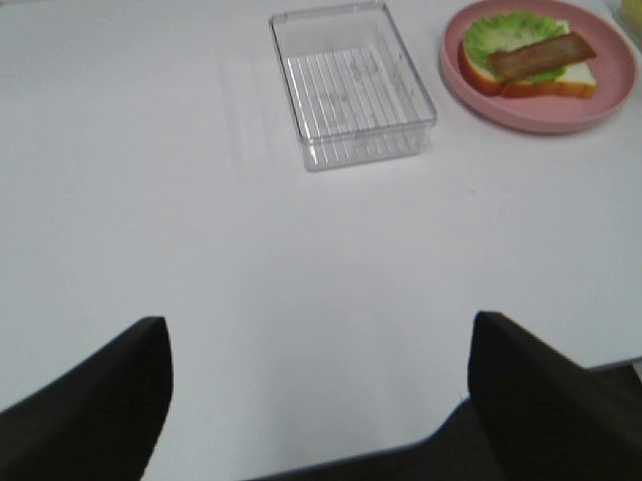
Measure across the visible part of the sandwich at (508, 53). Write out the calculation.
True size ≈ 14.6 cm
Edge pixels: (458, 53), (595, 55)
Size in pixels = √((595 - 458)² + (55 - 53)²) = 137 px
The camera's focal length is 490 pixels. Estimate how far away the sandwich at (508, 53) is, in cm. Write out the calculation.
Distance = focal length · true size / size in pixels = 490 · 14.6 / 137 = 52.2 cm
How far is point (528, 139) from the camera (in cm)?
51.5
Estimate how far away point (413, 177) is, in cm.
48.5
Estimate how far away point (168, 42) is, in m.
0.59
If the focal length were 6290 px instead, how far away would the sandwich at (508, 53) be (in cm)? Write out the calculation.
Distance = focal length · true size / size in pixels = 6290 · 14.6 / 137 = 670.3 cm
